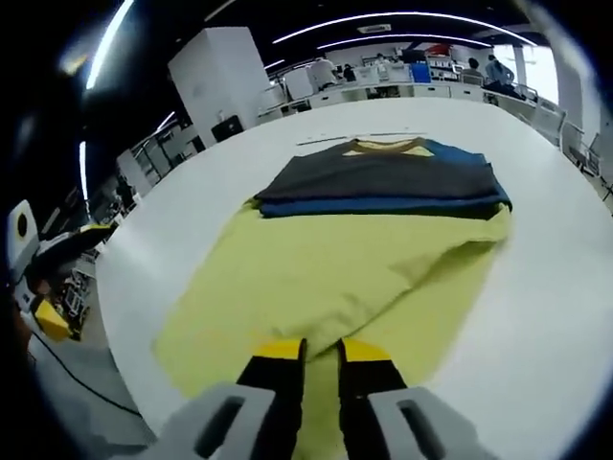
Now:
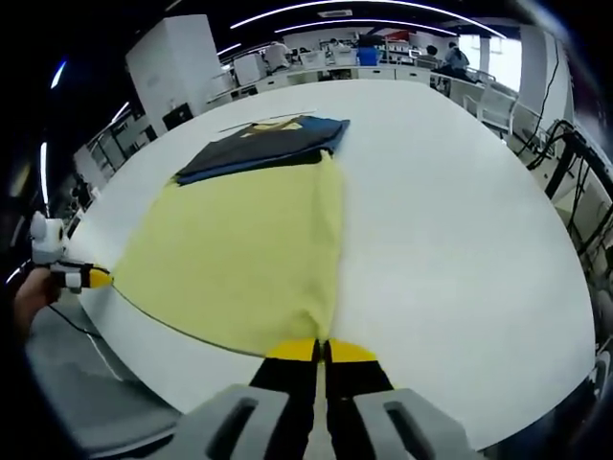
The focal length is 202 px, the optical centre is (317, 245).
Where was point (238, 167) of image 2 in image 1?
[376, 205]
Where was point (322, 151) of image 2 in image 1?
[501, 205]
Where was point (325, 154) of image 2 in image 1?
[503, 209]
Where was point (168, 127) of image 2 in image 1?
[217, 139]
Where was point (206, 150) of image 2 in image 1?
[294, 168]
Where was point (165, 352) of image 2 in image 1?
out of view
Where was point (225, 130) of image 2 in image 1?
[308, 144]
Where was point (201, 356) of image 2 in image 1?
out of view
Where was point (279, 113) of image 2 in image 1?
[376, 130]
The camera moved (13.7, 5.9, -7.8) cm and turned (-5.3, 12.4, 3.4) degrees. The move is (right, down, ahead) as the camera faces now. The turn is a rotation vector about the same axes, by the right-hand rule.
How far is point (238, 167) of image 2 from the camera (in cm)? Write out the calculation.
Match in image 1: (376, 205)
Lens distortion: too large to triangulate
Estimated depth ≈ 27.8 cm
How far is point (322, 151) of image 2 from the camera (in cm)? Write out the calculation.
Match in image 1: (501, 205)
Lens distortion: too large to triangulate
Estimated depth ≈ 24.8 cm
